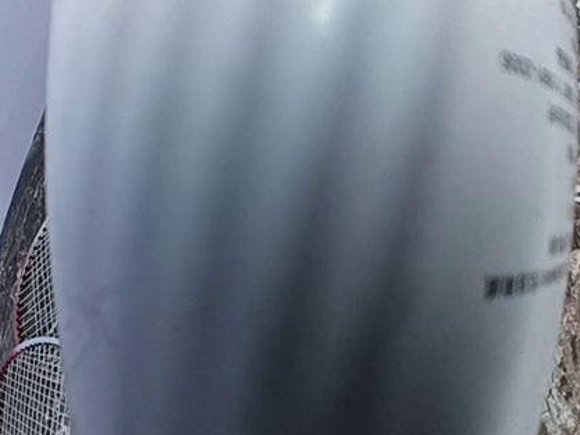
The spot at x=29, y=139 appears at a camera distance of 56.7 centimetres.
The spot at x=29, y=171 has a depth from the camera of 51.5 centimetres.
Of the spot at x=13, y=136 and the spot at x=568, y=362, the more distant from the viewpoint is the spot at x=13, y=136.
